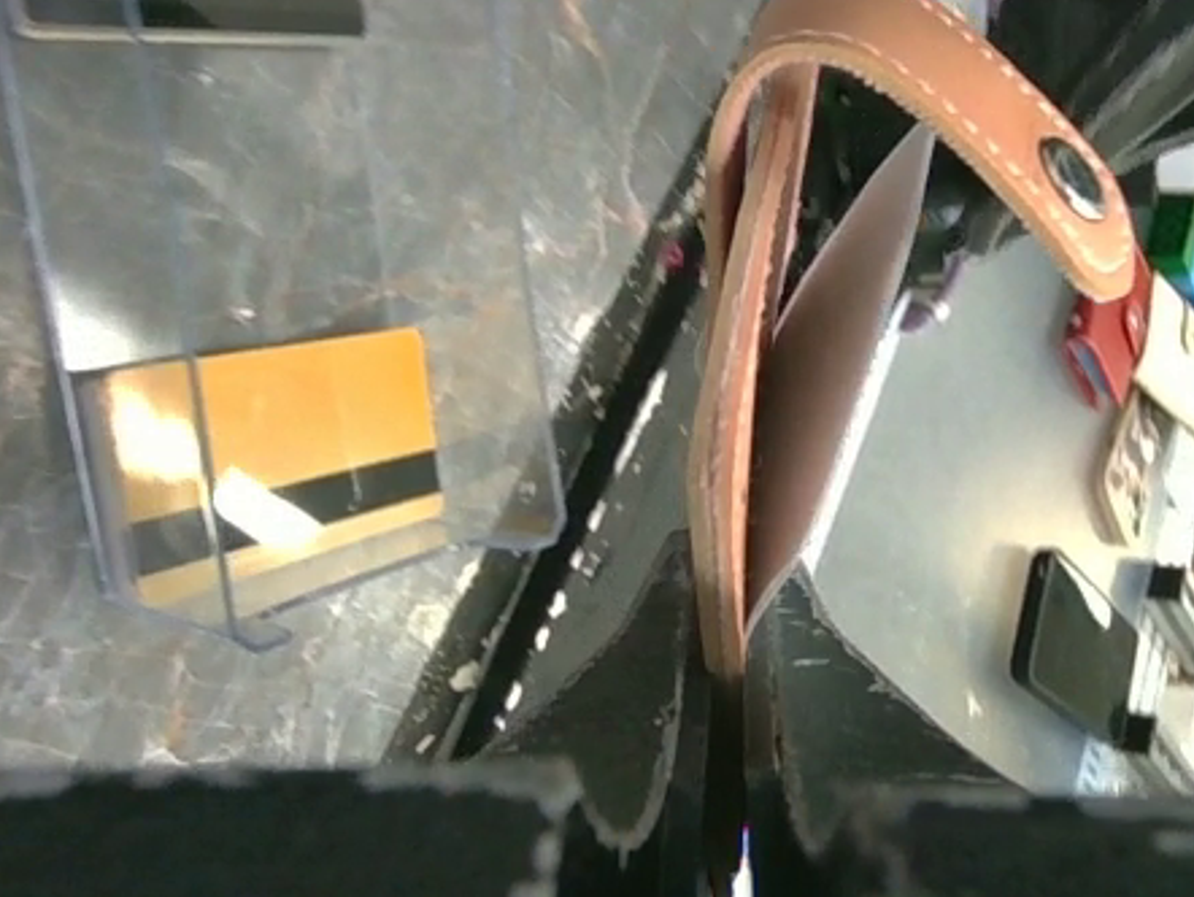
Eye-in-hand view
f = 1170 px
Tell me how wide the gold credit card is. about 0.058 m
Need to know how long the gold credit card is before moving on. about 0.088 m
Find the distance between the gold credit card and the camera. about 0.312 m
